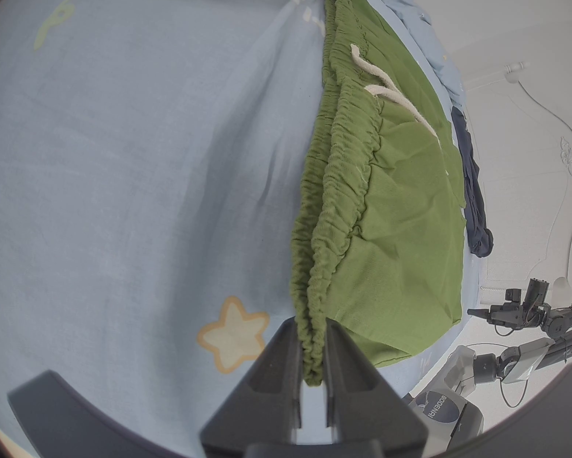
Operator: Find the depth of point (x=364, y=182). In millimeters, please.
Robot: About 94 mm from the camera.
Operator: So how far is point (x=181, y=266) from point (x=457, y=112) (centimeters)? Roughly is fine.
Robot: 88 cm
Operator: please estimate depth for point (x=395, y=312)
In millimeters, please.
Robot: The depth is 112 mm.
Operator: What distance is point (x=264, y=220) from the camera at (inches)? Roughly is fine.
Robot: It's about 4 in away.
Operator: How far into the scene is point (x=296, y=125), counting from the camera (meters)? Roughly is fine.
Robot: 0.10 m.
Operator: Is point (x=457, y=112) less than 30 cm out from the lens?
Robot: no
